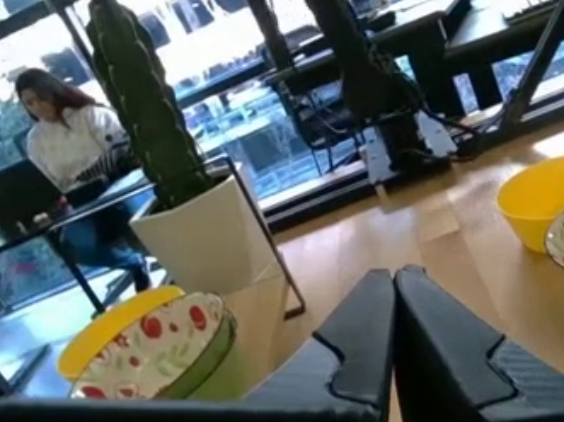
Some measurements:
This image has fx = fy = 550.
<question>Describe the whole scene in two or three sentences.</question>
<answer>A tilted view shows a light wooden surface with yellow bowls and patterned bowls on it, and a dark gripper at the bottom. Behind it are a tall green cactus in a white planter and some black furniture frames beside large windows. A person with long dark hair and a light top sits at the left with a laptop.</answer>
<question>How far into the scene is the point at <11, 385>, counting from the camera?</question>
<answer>~2.813 metres.</answer>
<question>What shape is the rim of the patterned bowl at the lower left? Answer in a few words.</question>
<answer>Round, with a slightly wavy edge</answer>
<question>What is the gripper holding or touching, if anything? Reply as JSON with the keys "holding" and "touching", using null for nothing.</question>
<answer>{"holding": null, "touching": null}</answer>
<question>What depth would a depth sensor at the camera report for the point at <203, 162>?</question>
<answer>~0.638 metres.</answer>
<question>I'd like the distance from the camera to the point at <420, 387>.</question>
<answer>~0.078 metres.</answer>
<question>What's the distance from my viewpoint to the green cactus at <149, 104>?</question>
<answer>~0.585 metres.</answer>
